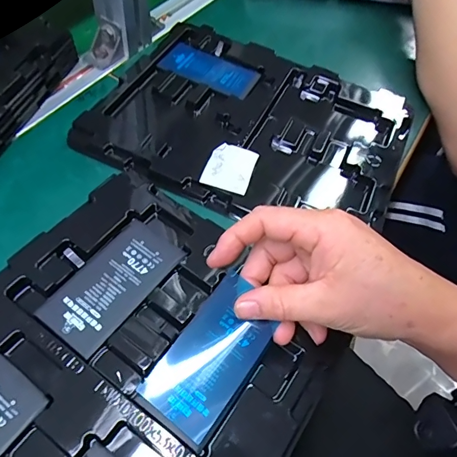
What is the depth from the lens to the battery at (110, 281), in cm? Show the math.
Edge pixels: (59, 337), (165, 231)
Real size across the view ≈ 10.5 cm
Size in the image = sqrt((165 - 59)^2 + (337 - 231)^2) = 150 px
Focal length ≈ 410 px
Depth = focal length * real size / size in the image = 410 * 10.5 / 150 = 28.7 cm
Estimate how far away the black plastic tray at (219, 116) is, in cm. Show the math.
Edge pixels: (75, 120), (381, 228)
Real size across the view ≈ 30.8 cm
Size in the image = sqrt((381 - 75)^2 + (228 - 120)^2) = 324 px
Depth = focal length * real size / size in the image = 410 * 30.8 / 324 = 39.0 cm
